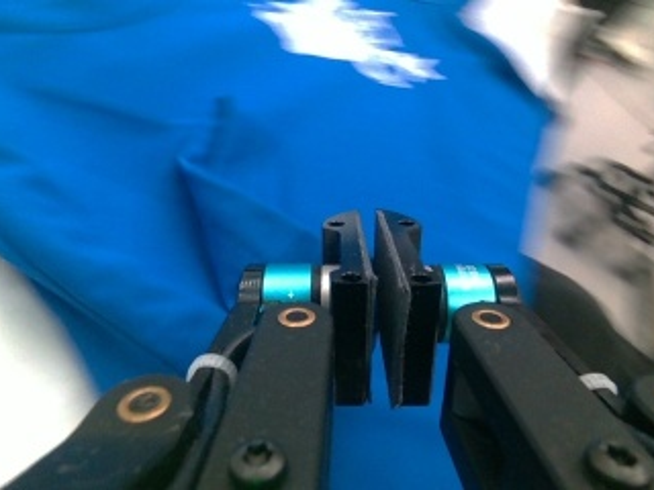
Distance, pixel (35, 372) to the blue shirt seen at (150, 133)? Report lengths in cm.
My estimate is 8.6 cm.

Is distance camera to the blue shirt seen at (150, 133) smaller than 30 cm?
yep

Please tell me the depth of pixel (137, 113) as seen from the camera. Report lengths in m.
It's roughly 0.160 m from the lens.

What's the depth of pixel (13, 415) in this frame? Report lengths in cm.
It's about 10.2 cm away.

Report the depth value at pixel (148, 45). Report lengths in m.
Close to 0.179 m.

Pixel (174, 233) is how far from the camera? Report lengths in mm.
It's 142 mm away.

